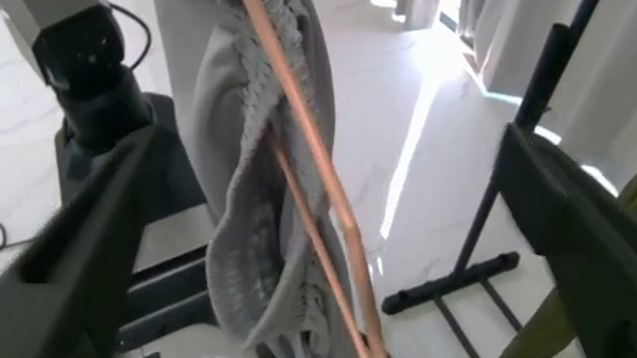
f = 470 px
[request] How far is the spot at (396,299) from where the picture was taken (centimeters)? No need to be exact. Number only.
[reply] 121
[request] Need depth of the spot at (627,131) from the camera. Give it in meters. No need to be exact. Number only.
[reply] 1.41
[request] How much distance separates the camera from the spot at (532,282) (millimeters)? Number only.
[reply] 1288
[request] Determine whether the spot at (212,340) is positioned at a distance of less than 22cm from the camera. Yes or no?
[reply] no
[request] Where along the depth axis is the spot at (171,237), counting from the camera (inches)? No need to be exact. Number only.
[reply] 18
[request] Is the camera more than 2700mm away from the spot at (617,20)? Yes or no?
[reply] no
